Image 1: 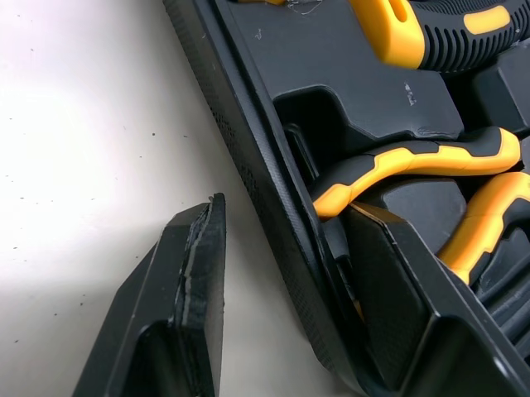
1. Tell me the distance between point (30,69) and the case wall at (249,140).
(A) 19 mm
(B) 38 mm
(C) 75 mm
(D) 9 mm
C
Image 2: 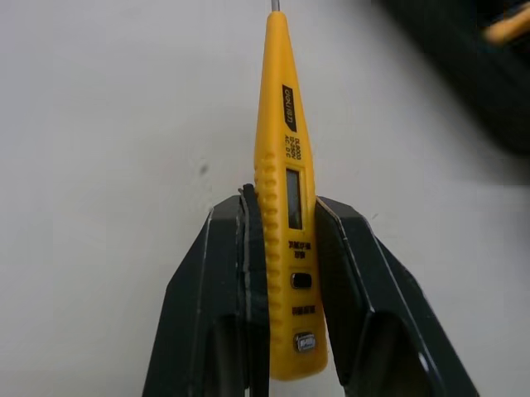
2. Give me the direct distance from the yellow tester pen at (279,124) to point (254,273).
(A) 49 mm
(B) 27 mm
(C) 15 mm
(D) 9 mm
A
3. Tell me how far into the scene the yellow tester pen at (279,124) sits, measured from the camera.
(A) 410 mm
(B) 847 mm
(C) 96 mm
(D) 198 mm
C
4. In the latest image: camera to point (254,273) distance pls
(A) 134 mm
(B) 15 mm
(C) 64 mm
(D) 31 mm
C
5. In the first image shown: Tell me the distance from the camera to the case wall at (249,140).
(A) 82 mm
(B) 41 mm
A
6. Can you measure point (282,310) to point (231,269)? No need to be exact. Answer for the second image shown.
22 mm
